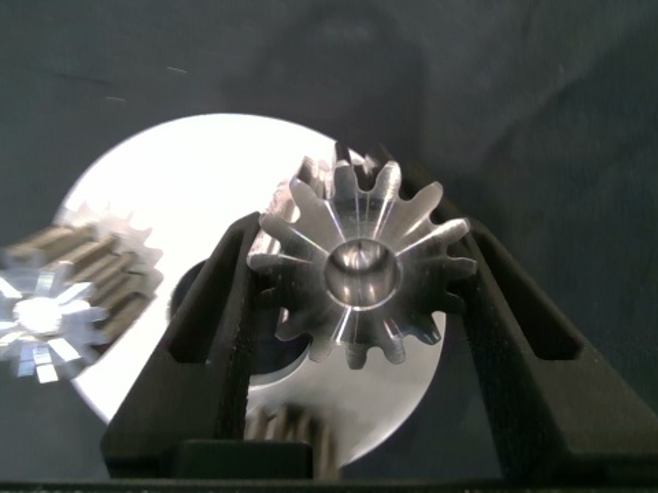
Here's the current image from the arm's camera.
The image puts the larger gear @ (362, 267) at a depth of 9.7 cm.
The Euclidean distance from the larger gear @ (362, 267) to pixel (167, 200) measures 7.6 cm.
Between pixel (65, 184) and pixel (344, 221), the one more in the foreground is pixel (344, 221).
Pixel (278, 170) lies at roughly 13.7 cm from the camera.
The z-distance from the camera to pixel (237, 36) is 13.3 cm.
